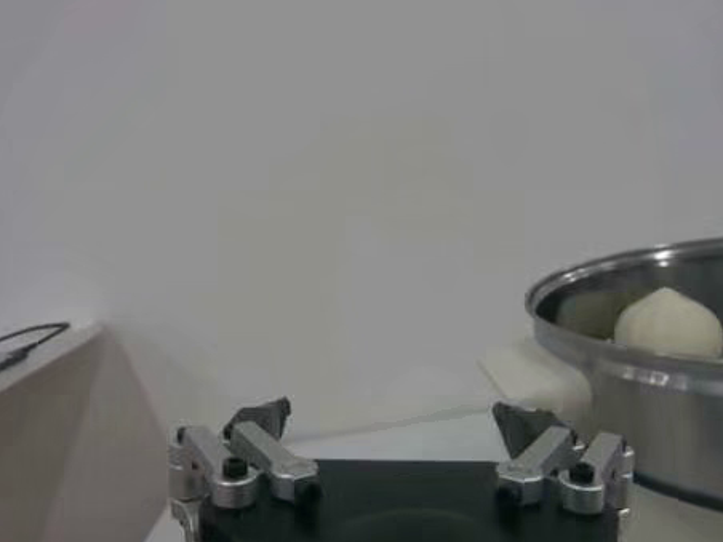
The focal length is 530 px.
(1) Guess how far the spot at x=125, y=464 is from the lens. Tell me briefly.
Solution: The spot at x=125, y=464 lies at roughly 721 millimeters from the camera.
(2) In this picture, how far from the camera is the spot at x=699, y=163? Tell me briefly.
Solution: Along the camera's viewing axis, the spot at x=699, y=163 is 613 millimeters out.
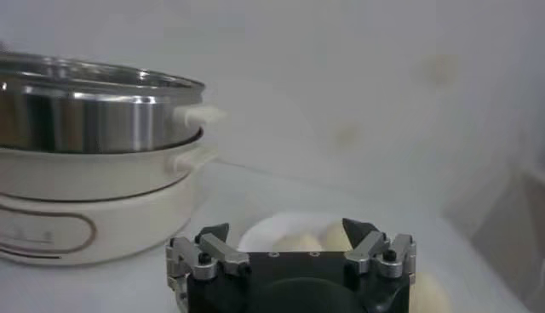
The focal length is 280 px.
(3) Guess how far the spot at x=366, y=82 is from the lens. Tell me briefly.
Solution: The spot at x=366, y=82 lies at roughly 617 millimeters from the camera.
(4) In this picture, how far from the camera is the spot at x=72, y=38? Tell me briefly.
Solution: Along the camera's viewing axis, the spot at x=72, y=38 is 753 millimeters out.
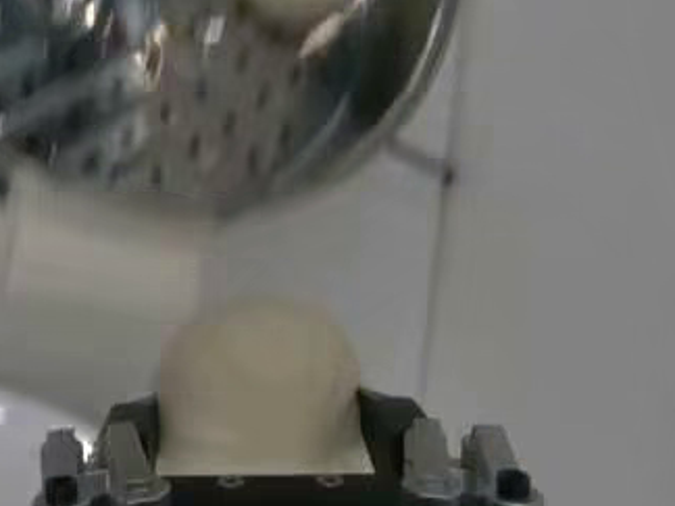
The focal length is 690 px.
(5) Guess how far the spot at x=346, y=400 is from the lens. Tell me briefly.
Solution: The spot at x=346, y=400 lies at roughly 228 millimeters from the camera.
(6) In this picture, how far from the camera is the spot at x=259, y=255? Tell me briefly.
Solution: Along the camera's viewing axis, the spot at x=259, y=255 is 523 millimeters out.
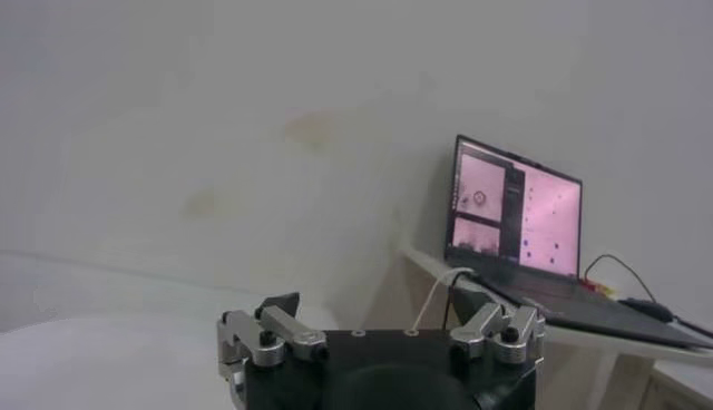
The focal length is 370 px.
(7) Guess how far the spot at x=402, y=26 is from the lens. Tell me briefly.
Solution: The spot at x=402, y=26 lies at roughly 704 millimeters from the camera.
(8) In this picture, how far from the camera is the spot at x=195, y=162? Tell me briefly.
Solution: Along the camera's viewing axis, the spot at x=195, y=162 is 630 millimeters out.
